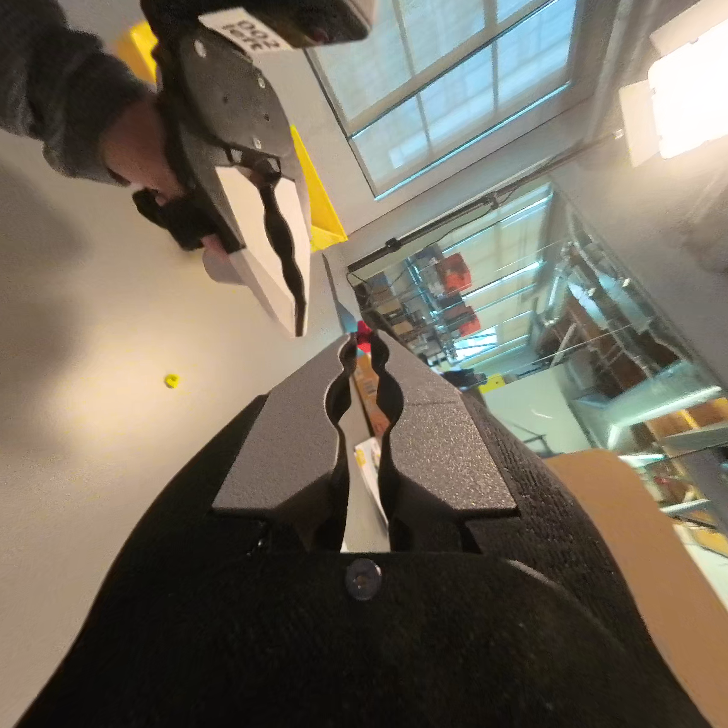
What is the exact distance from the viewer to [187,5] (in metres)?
0.145

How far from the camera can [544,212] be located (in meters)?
4.359

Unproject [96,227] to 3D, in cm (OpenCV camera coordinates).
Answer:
(-20.3, -10.4, 23.8)

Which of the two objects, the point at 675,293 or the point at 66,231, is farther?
the point at 675,293

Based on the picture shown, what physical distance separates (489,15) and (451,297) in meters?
2.800

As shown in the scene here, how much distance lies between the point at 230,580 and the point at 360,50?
10.911 feet

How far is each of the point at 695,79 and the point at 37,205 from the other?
1.165 metres

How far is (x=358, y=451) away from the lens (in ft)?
1.632

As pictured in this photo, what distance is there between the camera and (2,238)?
0.181 m

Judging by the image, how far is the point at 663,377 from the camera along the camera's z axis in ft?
11.442

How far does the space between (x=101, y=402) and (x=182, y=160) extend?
15.0 centimetres

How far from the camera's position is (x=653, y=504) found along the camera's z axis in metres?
0.447

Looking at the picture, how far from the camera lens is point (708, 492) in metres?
2.915

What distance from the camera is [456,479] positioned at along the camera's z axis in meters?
0.070

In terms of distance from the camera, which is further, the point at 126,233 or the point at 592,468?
the point at 592,468

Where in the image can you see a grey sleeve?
(55, 92)

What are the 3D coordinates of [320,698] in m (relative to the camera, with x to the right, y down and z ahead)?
(-0.005, 0.042, 0.039)

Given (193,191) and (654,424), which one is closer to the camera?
(193,191)
